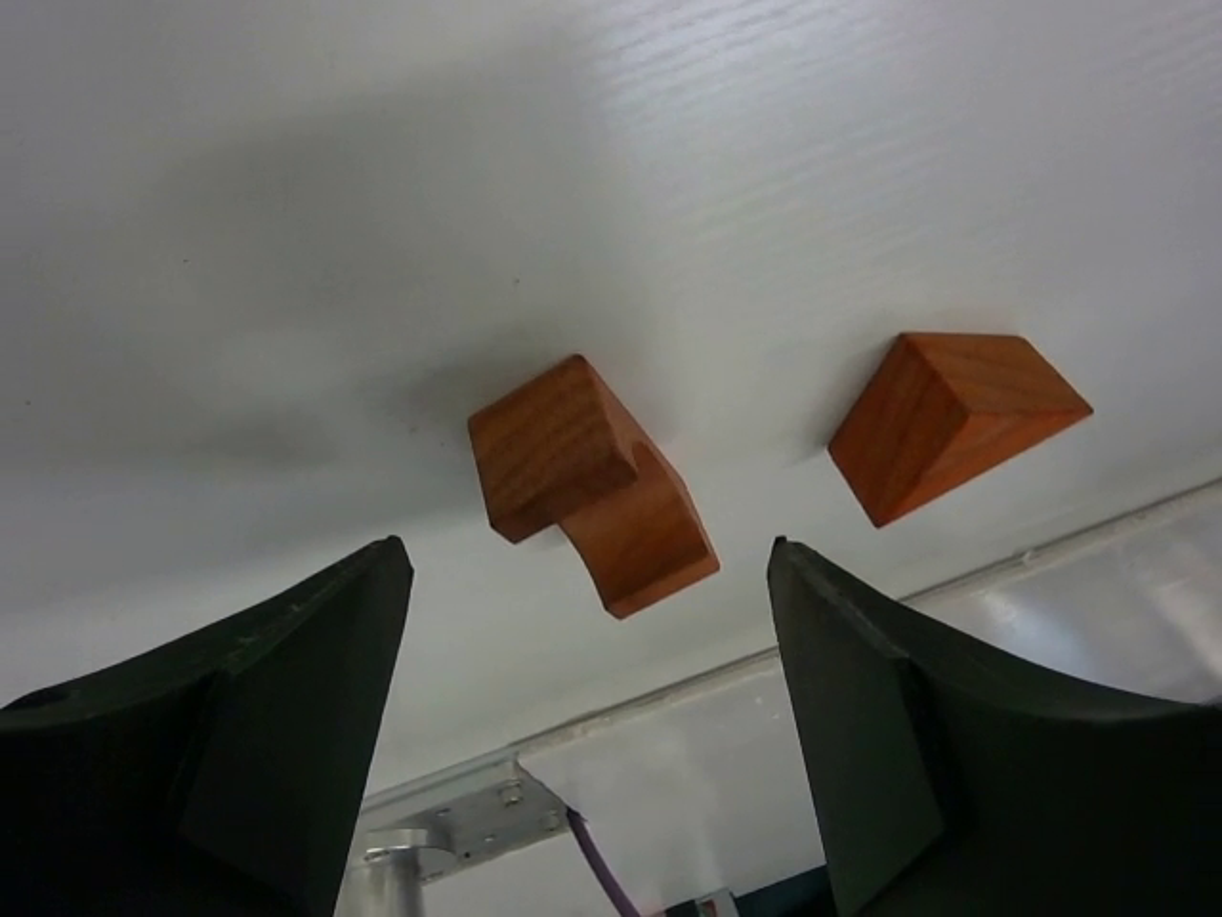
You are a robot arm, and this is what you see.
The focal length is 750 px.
Exchanging the reddish-brown arch block at (589, 484) with the reddish-brown wedge at (955, 423), does the reddish-brown arch block at (589, 484) travel toward the image's left or right side?

right

Pushing the reddish-brown wedge at (955, 423) away from the reddish-brown arch block at (589, 484): left or right, camera view?

right

